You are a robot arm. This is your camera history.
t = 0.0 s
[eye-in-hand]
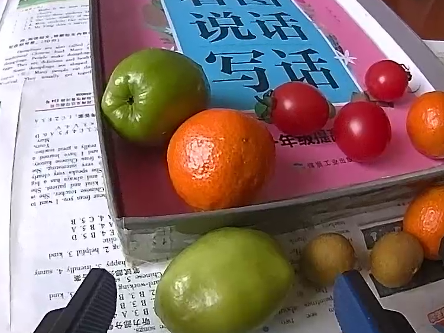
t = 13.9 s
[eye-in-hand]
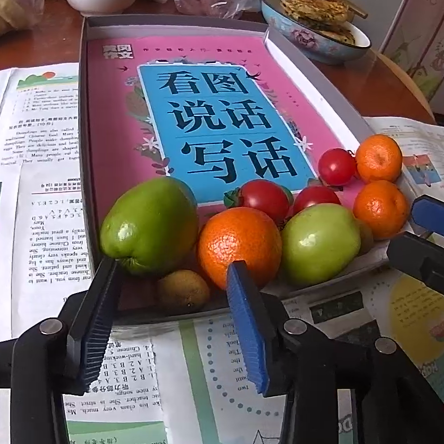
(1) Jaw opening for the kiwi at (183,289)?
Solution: 25 millimeters
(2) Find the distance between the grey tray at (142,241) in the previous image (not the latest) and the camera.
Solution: 129 millimeters
